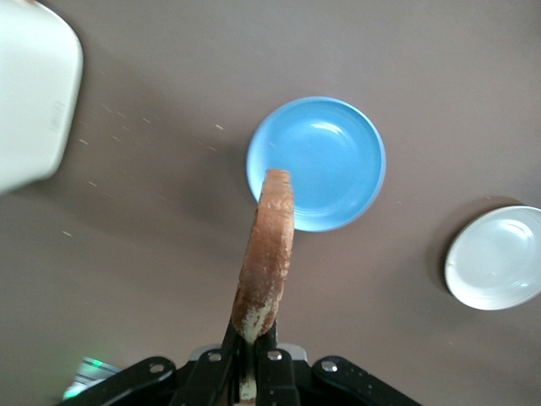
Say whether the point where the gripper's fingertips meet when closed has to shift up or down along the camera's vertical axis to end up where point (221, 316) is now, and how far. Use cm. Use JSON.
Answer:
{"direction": "down", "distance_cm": 13.7}

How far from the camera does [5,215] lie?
510 millimetres

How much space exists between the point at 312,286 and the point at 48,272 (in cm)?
45.0

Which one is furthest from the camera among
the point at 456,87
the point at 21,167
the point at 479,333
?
the point at 479,333

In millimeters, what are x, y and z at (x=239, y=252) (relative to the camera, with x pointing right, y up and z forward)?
(-56, -76, 547)

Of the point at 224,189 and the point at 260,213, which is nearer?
the point at 260,213

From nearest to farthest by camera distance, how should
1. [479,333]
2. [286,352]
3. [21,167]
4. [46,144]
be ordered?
[286,352] < [21,167] < [46,144] < [479,333]

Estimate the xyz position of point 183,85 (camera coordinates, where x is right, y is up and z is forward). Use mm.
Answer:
(-123, 167, 450)

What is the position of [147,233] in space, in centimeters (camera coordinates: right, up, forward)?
(-20.3, -4.3, 52.8)

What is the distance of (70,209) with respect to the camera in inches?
20.06

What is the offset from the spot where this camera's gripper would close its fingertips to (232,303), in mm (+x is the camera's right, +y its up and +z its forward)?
(-63, -110, 419)

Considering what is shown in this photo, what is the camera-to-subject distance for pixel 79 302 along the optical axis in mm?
573

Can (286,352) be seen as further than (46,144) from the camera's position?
No

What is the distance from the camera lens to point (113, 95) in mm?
451

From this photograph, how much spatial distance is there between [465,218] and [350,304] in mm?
243

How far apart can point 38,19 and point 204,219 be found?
1.040ft

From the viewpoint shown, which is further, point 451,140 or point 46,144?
point 451,140

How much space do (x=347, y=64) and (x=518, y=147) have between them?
0.971 ft

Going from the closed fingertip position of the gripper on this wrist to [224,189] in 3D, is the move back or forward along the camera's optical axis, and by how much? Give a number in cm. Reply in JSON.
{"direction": "forward", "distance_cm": 34.2}

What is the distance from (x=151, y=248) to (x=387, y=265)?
400mm

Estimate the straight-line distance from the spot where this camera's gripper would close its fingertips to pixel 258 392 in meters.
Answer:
0.075

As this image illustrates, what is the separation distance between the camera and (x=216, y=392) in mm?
93

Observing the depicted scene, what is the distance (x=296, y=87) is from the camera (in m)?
0.456

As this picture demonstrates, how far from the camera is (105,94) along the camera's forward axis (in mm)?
450

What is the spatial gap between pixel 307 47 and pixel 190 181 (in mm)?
253

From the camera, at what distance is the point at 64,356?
2.017 feet

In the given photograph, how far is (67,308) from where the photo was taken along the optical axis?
1.891 ft
